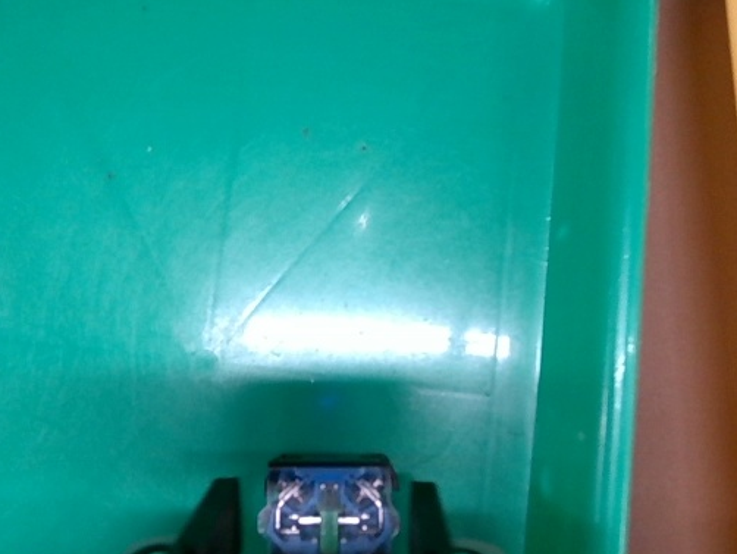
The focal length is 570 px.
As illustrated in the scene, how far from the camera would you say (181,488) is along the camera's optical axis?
6.71 inches

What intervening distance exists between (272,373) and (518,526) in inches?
3.55

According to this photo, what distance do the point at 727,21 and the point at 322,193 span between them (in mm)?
134

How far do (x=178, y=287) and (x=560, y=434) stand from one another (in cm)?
12.7

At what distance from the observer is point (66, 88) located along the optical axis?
19.2cm

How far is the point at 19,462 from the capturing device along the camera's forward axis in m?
0.17

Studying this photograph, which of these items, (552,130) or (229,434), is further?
(552,130)

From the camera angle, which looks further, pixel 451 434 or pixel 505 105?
pixel 505 105

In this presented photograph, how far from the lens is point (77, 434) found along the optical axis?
172 millimetres

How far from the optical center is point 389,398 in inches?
7.00

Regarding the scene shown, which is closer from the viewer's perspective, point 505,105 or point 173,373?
point 173,373

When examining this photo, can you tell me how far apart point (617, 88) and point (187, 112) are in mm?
138

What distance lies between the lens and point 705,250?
0.617ft

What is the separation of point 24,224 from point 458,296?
0.468 ft

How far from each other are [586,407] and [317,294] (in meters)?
0.09

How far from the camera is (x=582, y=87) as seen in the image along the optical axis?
19.1cm

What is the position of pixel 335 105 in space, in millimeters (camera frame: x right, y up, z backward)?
(-11, 58, -194)

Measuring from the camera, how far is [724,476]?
17.5 centimetres

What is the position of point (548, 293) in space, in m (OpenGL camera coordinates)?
(0.058, -0.005, -0.185)

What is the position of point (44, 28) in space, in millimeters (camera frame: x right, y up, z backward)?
(-110, 84, -195)

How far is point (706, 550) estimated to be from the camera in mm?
172
